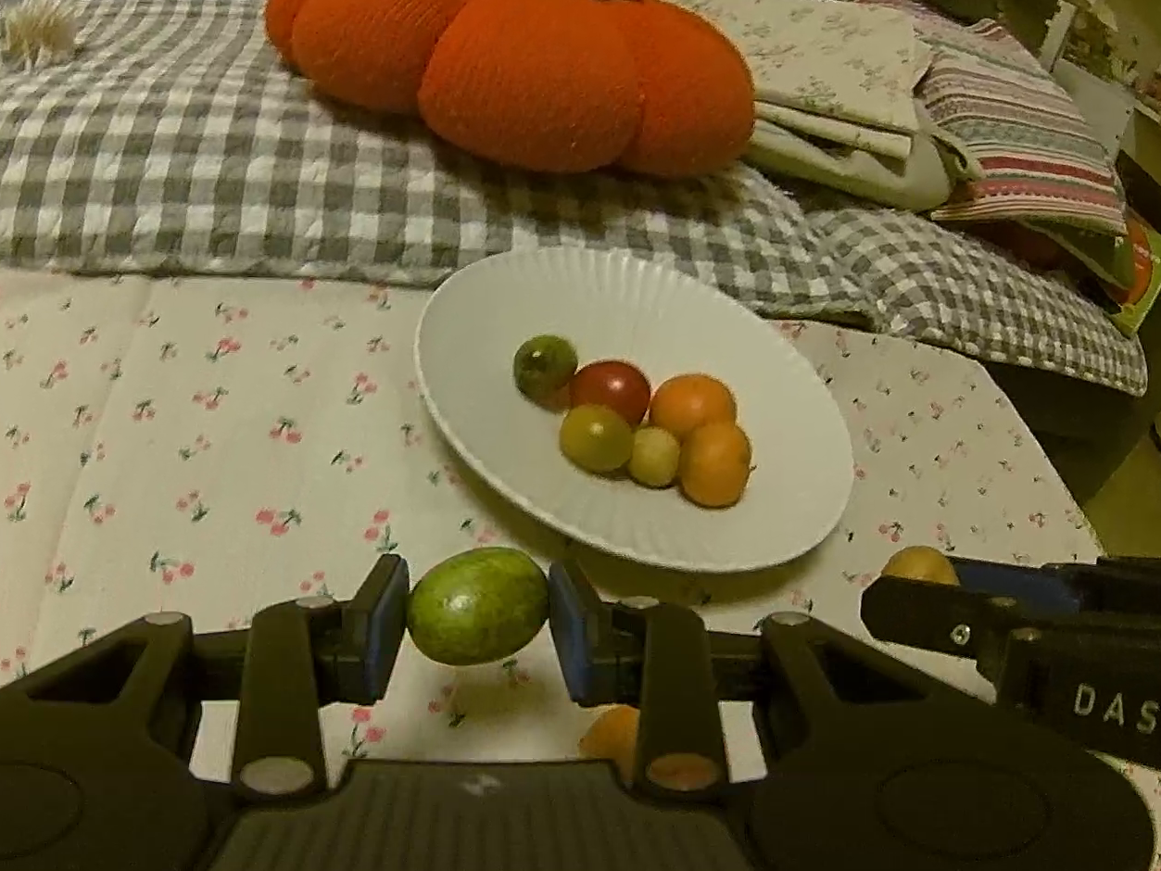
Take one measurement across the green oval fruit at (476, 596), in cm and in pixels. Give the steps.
Physical size ≈ 2.6 cm
Endpoints: (471, 549), (484, 665)
Apparent size = sqrt((484 - 471)^2 + (665 - 549)^2) = 117 px
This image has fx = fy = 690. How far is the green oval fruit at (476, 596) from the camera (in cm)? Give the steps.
Distance from the camera = focal length * physical size / apparent size = 690 * 2.6 / 117 = 15.3 cm
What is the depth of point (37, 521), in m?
0.229
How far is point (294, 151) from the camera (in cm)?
37.0
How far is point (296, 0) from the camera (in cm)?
39.8
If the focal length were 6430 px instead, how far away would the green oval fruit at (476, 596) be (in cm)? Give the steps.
Distance from the camera = focal length * physical size / apparent size = 6430 * 2.6 / 117 = 142.9 cm
